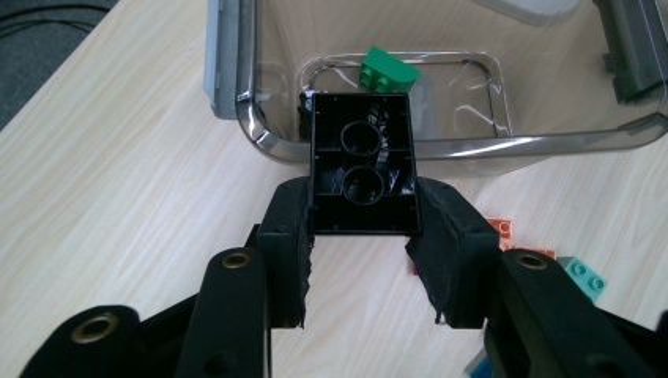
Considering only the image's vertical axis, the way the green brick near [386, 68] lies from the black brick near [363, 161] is up.
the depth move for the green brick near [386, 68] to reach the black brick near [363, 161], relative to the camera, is closer
